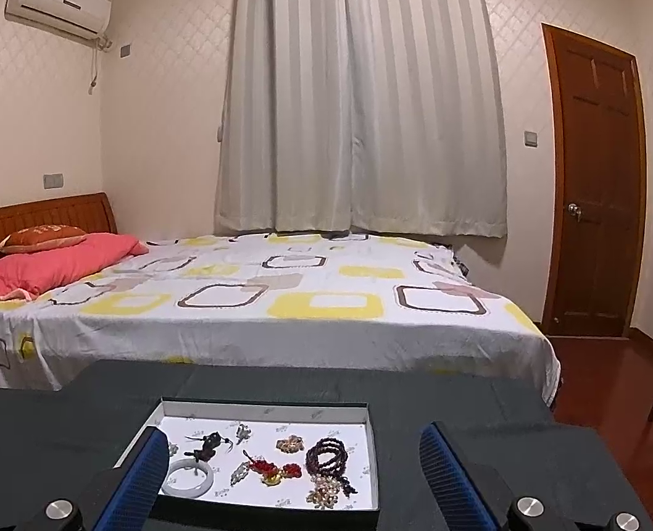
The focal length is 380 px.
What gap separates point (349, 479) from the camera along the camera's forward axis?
1.342 feet

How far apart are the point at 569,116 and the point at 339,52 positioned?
1.454m

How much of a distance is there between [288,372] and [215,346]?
0.605 ft

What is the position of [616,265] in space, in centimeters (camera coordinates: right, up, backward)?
(199.3, 10.7, -204.4)

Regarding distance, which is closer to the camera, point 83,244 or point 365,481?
point 365,481

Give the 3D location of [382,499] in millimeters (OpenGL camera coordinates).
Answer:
(71, -266, -374)

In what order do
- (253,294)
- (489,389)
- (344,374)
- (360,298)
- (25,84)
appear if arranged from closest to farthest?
(489,389) < (344,374) < (360,298) < (253,294) < (25,84)

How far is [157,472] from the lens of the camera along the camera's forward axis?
0.092 m

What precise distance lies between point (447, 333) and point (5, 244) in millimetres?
1836

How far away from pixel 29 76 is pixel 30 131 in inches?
13.91

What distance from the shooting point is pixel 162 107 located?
2.163 m

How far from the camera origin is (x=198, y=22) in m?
2.040

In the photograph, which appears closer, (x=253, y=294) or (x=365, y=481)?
(x=365, y=481)

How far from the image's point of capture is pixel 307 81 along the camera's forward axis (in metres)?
1.989

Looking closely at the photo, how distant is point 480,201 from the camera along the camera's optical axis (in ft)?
6.642

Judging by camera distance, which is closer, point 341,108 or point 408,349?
point 408,349

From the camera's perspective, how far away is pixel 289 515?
1.058 ft

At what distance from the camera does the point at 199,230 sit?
90.44 inches

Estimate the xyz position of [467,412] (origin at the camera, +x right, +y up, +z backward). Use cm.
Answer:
(23.8, -23.3, -56.0)

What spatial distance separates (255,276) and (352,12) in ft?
5.636

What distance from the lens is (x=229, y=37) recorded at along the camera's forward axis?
2.052m

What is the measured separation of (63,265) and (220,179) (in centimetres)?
112.9

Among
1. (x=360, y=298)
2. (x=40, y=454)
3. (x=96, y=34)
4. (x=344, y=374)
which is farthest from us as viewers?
(x=96, y=34)
